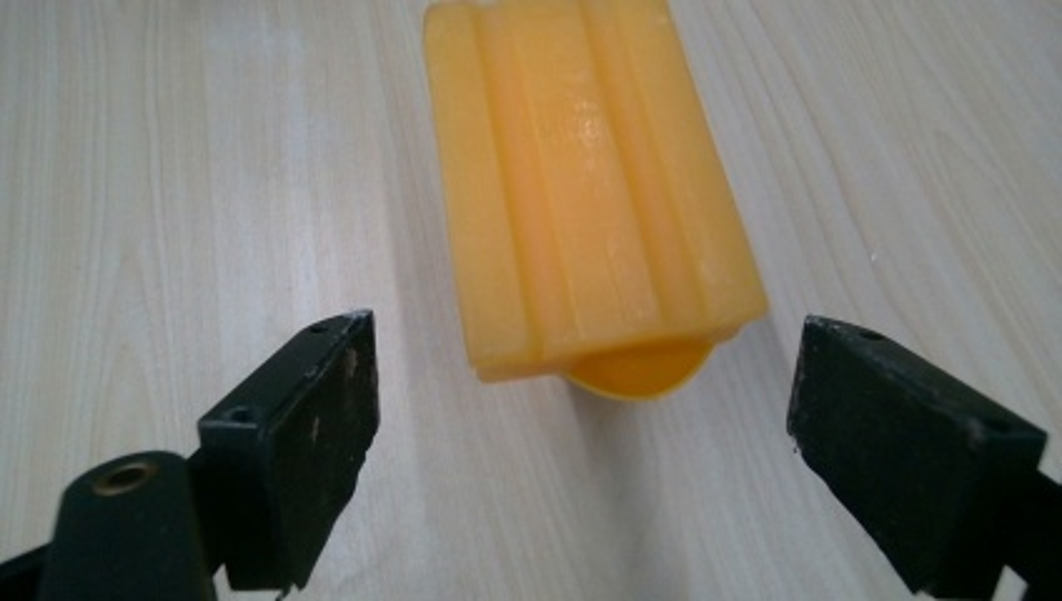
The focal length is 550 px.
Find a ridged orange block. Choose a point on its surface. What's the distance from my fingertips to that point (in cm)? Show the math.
Where the fingertips would meet: pixel (573, 331), depth ~ 11.2 cm
Ridged orange block: pixel (609, 284), depth ~ 12.8 cm
Ahead = object depth - fingertip depth = 12.8 - 11.2 = 1.6 cm
Right of the fingertips ~ 1.0 cm
Down from the fingertips ~ -1.0 cm
Distance = sqrt(ahead**2 + right**2 + down**2) = sqrt(1.6**2 + 1.0**2 + (-1.0)**2) = 2.1 cm
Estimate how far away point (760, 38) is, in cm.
25.6
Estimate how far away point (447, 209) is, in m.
0.135
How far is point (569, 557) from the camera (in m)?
0.188
